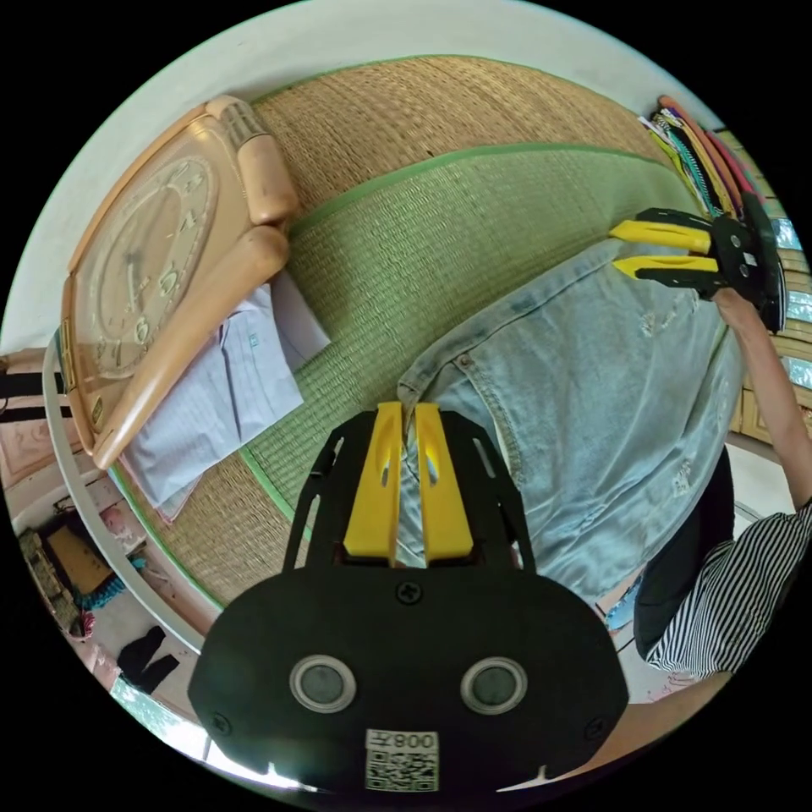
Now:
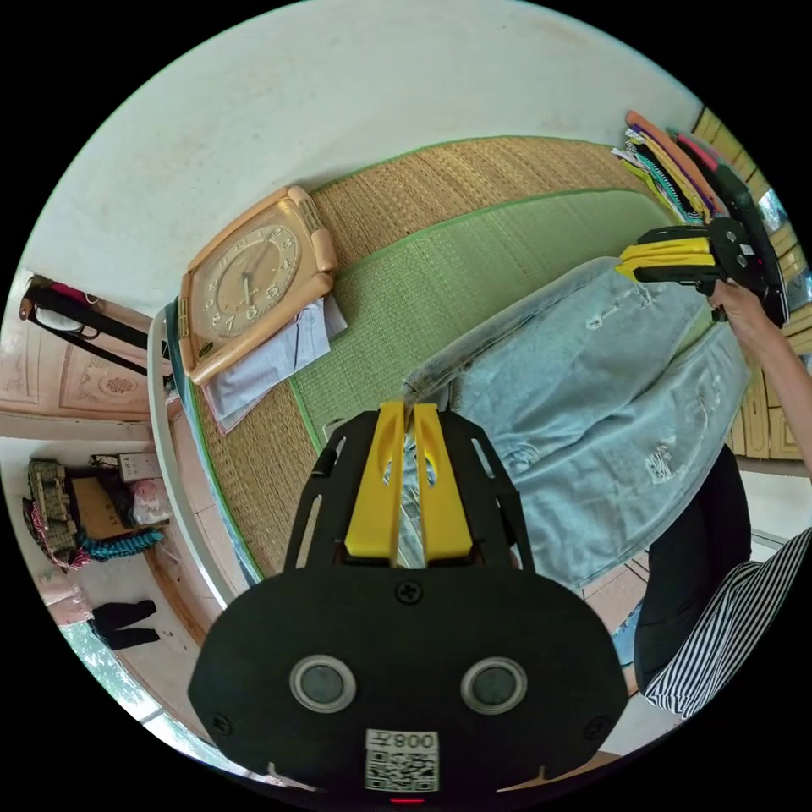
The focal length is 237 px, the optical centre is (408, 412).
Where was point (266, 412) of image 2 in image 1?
[217, 496]
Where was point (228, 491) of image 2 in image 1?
[206, 582]
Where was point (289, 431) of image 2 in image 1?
[262, 522]
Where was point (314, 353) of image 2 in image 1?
[271, 409]
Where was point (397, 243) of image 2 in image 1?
[411, 167]
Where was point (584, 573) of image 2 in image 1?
[610, 585]
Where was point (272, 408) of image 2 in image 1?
[224, 490]
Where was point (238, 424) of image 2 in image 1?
[183, 509]
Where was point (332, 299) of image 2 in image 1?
[290, 286]
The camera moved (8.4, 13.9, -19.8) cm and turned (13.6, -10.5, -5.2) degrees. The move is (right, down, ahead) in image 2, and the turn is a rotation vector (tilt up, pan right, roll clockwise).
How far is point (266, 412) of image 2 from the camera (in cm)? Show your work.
Match in image 1: (217, 496)
Lens distortion: too large to triangulate
Depth ~ 43.7 cm
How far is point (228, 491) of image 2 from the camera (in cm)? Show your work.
Match in image 1: (206, 582)
Lens distortion: too large to triangulate
Depth ~ 43.9 cm
